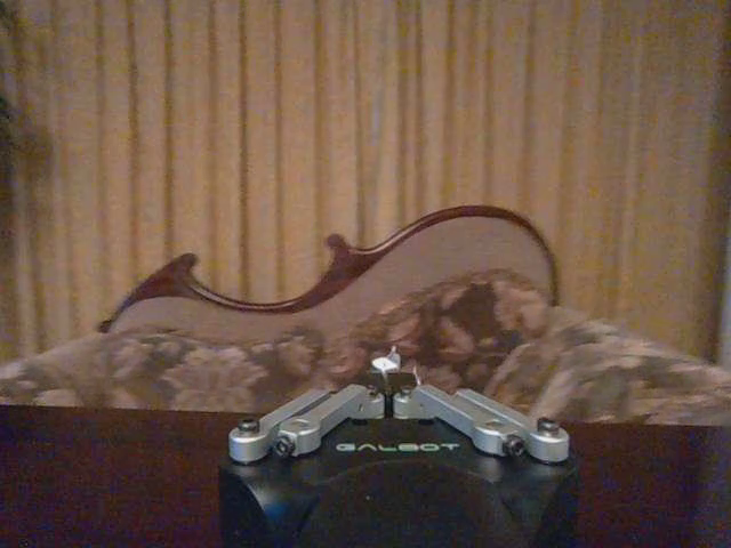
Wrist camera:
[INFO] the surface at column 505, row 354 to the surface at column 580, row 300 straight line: 1.09 m
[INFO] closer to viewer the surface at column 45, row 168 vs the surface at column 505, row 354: the surface at column 505, row 354
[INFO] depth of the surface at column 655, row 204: 2.10 m
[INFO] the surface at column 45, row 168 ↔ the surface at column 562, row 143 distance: 2.48 m
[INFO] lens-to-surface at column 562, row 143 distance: 2.08 m
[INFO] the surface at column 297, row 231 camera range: 2.16 m
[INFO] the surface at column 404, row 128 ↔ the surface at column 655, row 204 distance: 1.24 m
